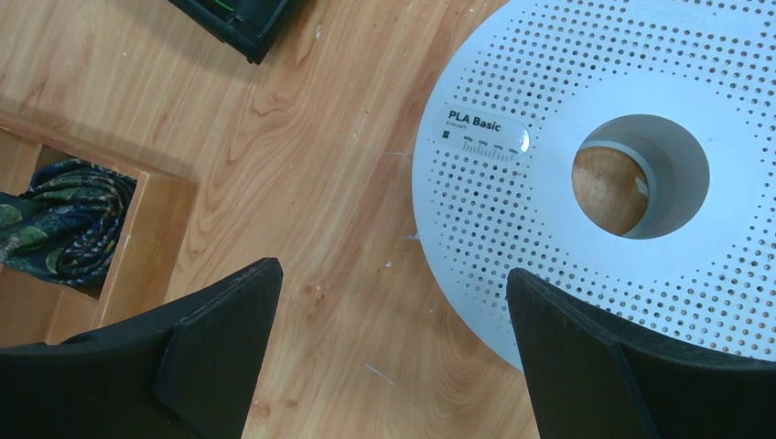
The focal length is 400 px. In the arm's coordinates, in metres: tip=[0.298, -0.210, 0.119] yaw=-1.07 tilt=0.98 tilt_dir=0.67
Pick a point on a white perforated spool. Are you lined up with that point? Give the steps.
White perforated spool: pixel (566, 64)
Where the gripper would land if lowered vertically: (434, 267)
Error right in the picture ≈ 0.070 m
Error up in the picture ≈ 0.094 m
Picture right, in the arm's axes = (cos(yaw), sin(yaw)) = (cos(-1.07), sin(-1.07)) = (0.480, -0.877)
Picture up, in the arm's axes = (-sin(yaw), cos(yaw)) = (0.877, 0.480)
Move = error right · picture right + error up · picture up = 0.070 · (0.480, -0.877) + 0.094 · (0.877, 0.480) = (0.116, -0.016) m
Target = tip + move = (0.298, -0.210) + (0.116, -0.016) = (0.414, -0.226) m
Distance to move = √(0.116² + (-0.016)²) = 0.117 m
Lined up (within 0.02 m)? 0.117 ≥ 0.02, so no
